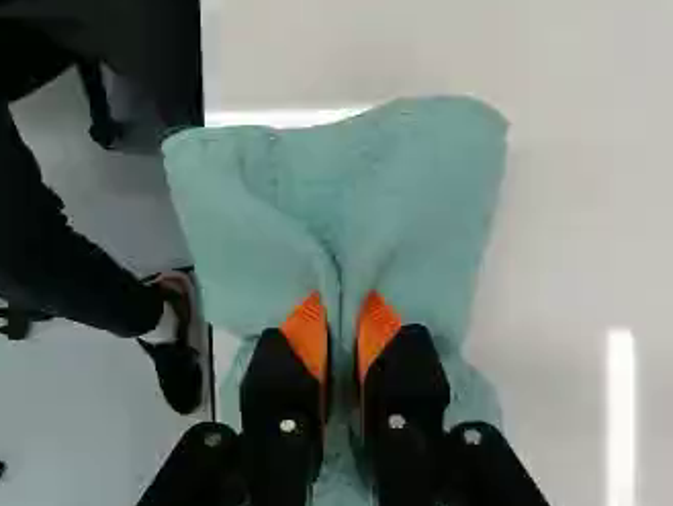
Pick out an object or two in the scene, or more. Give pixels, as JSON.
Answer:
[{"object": "green towel", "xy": [381, 195]}]

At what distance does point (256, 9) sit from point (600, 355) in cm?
26.7

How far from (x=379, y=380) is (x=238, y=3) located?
22.5 centimetres

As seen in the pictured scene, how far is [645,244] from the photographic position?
10.24 inches

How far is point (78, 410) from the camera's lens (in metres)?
1.134

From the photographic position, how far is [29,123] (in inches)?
42.99

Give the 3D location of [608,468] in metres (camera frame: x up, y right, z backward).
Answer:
(-0.117, 0.148, -0.269)

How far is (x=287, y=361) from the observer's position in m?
0.142

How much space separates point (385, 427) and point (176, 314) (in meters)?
0.985

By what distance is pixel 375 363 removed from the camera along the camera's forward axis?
0.481ft

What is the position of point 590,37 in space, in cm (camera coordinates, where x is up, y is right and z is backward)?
(11.6, 13.7, -25.5)

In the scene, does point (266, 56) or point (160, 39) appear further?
point (160, 39)

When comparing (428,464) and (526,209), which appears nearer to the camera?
(428,464)

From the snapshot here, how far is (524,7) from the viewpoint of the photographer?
10.06 inches

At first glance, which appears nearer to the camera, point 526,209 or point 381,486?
point 381,486

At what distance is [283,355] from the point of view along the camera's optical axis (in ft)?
0.471

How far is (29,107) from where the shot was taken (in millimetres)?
1090

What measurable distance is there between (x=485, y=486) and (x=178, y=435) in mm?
1134
